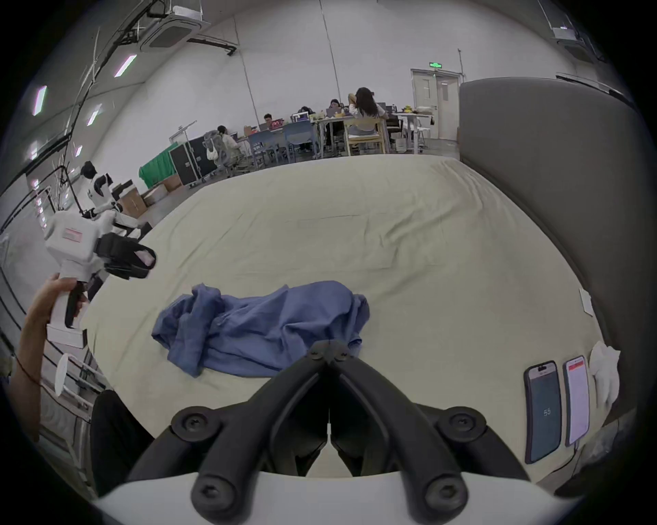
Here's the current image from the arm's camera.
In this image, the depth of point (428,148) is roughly 3.54 m.
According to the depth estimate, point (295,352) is 0.20 m from the camera.
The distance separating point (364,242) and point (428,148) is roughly 4.56 m.
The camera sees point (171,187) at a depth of 5.51 m.
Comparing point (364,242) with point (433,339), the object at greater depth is point (364,242).
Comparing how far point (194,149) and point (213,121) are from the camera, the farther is point (213,121).
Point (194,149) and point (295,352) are 5.94 m apart.
